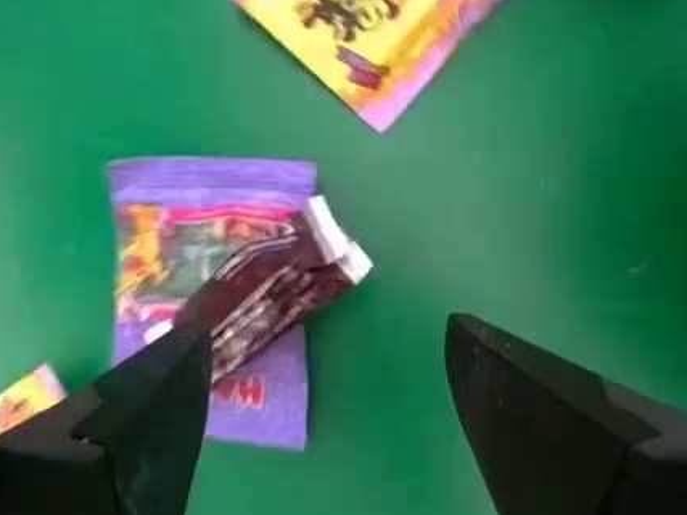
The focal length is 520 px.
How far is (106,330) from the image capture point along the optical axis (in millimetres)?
184

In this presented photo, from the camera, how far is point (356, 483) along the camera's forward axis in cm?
17.4

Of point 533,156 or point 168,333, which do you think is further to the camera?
point 533,156

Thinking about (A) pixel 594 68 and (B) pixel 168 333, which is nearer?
(B) pixel 168 333

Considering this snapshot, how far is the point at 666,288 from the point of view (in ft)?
0.568

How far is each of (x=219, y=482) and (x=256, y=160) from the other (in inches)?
4.38

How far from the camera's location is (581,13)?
0.182 m

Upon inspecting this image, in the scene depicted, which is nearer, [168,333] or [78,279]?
[168,333]

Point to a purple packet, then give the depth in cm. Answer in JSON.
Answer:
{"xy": [185, 258], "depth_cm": 17.9}

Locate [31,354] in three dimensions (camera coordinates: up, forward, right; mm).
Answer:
(-37, 185, -118)

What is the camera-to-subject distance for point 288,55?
188 mm

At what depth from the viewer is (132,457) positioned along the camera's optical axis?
6.0 cm

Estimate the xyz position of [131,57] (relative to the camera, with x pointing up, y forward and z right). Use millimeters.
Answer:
(77, 192, -81)

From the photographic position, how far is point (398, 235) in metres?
0.180

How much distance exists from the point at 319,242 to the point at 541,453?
0.090m

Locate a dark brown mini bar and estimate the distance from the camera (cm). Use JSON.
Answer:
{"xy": [275, 295], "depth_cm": 15.5}

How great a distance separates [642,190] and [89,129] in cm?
19.3

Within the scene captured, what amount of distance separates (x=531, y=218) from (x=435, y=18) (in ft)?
0.235

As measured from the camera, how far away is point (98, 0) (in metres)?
0.195
